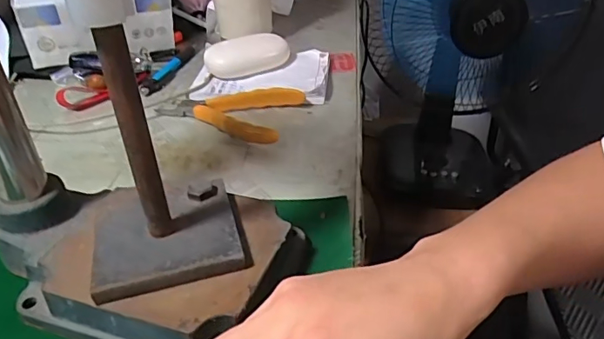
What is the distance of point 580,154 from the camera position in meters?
0.35

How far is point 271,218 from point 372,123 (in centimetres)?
80.7

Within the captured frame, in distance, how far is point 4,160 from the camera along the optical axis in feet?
1.00

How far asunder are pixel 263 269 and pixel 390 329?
3.58 inches

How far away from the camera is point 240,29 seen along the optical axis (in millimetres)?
616

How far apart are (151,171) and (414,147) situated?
734 millimetres

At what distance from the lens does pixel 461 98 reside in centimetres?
76.6

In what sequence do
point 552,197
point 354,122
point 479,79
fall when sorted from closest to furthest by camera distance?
point 552,197, point 354,122, point 479,79

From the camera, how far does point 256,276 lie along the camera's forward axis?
28.0cm

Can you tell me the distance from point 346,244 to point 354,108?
198 millimetres

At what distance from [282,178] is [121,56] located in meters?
0.20

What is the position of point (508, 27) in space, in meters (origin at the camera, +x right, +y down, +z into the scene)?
(0.283, -0.195, 0.679)

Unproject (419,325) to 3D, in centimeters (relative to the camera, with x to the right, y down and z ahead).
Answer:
(5.1, 6.8, 21.9)

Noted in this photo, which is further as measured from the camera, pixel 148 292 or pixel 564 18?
pixel 564 18

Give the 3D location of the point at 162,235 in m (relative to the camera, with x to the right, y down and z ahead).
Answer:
(-0.081, 0.039, 0.295)

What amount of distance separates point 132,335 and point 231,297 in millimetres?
55

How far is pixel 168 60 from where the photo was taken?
607 mm

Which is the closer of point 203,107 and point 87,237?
point 87,237

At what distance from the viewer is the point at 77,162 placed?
44.3 centimetres

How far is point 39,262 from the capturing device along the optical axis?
301mm

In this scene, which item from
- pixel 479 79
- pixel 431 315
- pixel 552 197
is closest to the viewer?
pixel 431 315

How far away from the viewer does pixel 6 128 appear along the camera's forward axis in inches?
11.81

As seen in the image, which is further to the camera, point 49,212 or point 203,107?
point 203,107
